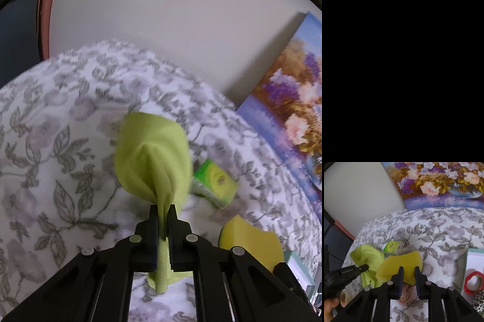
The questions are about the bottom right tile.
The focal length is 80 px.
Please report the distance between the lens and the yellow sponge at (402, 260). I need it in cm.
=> About 14.2 cm.
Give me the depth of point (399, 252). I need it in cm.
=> About 24.0 cm.
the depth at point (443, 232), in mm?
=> About 205 mm.
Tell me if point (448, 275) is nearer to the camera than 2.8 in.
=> No.
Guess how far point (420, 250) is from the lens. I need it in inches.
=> About 8.6 in.
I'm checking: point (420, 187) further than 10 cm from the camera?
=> Yes.
